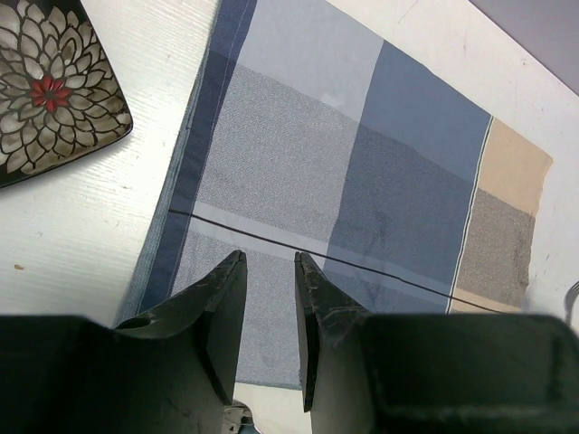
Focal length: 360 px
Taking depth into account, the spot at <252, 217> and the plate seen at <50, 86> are 20.1 centimeters apart.
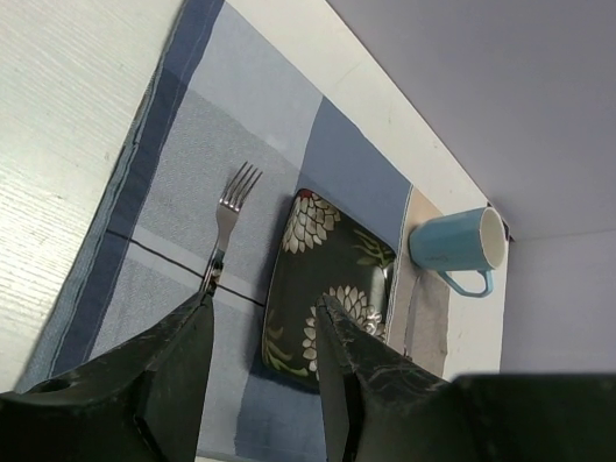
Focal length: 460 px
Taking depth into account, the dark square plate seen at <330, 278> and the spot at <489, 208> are 24.5 centimeters apart.
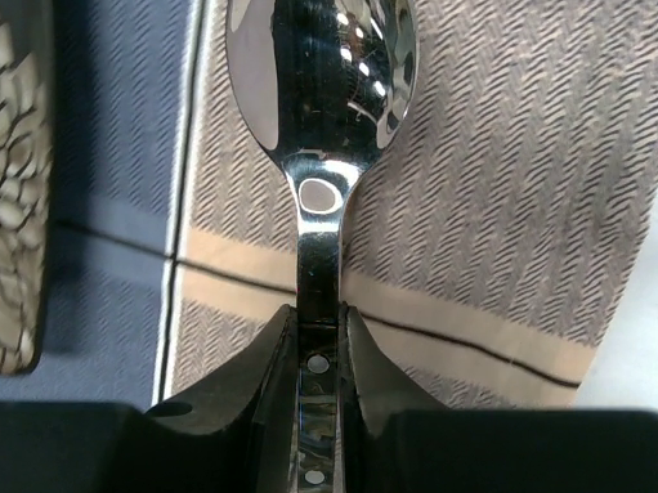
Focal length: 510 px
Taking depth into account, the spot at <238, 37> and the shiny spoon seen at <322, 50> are 1.9 centimeters apart.
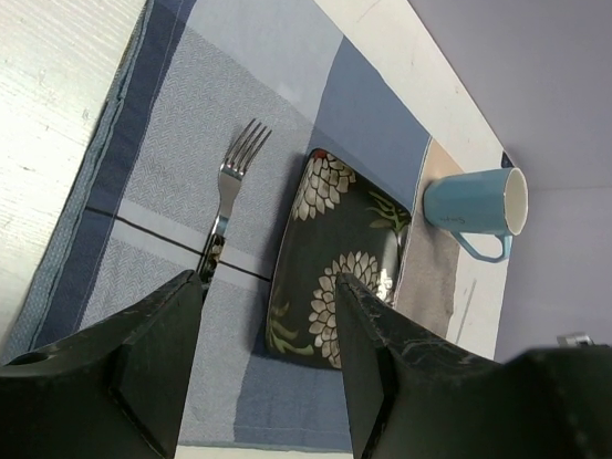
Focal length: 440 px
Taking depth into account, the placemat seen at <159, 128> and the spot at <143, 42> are 6.0 centimeters apart.
